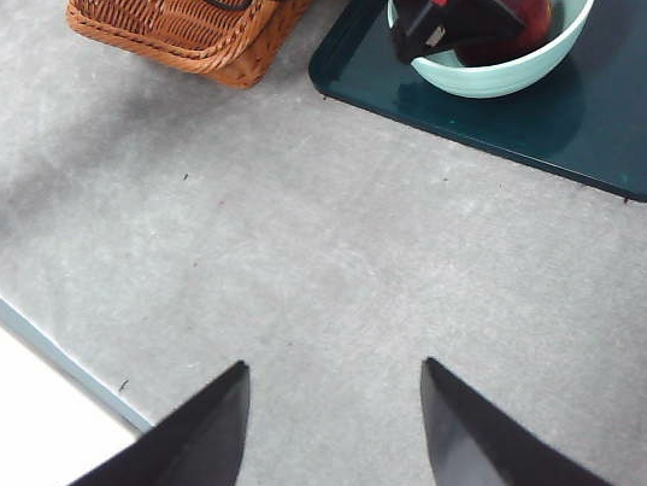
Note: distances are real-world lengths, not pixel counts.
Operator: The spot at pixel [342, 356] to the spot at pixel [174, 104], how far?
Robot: 26.6 centimeters.
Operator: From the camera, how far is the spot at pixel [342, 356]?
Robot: 32.1 centimeters.
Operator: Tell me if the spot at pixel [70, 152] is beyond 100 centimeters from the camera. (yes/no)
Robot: No.
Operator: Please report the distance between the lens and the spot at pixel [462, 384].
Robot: 10.6 centimeters.
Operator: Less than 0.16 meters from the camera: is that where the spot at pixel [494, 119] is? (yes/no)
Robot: No.
